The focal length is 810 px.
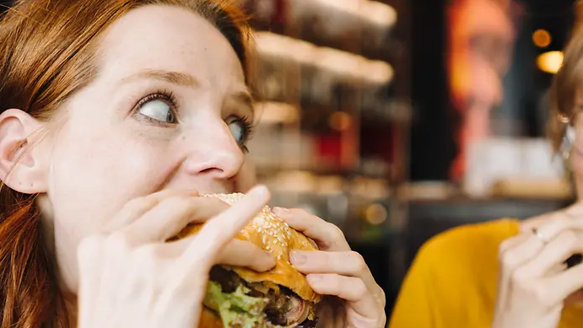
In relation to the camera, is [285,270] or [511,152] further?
[511,152]

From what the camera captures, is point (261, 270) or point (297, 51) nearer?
point (261, 270)

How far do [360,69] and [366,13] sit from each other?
2.42ft

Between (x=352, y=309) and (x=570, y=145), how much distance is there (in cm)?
80

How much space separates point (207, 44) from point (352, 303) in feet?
1.42

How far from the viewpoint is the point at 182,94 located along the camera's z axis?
1.15m

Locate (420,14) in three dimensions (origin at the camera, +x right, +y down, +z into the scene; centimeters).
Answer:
(162, -187, 1006)

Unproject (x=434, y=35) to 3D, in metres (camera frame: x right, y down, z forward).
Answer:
(1.79, -1.60, 10.02)

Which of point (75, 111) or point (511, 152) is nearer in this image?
point (75, 111)

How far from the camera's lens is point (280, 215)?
48.4 inches

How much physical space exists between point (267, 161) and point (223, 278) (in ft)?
20.7

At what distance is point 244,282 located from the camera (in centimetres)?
111

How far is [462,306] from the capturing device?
1.70 metres

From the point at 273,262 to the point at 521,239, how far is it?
53cm

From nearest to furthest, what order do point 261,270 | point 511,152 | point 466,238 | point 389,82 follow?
point 261,270
point 466,238
point 511,152
point 389,82

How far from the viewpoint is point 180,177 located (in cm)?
114

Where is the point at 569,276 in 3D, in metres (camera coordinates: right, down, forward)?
(0.47, 0.19, 1.33)

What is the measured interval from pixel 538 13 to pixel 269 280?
6.44m

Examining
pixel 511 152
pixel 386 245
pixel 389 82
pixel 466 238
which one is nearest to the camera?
pixel 466 238

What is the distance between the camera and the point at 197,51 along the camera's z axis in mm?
1184

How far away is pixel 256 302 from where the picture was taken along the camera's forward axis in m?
1.09

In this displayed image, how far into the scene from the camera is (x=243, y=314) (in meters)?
1.09

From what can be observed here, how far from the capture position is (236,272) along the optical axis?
1.10 metres
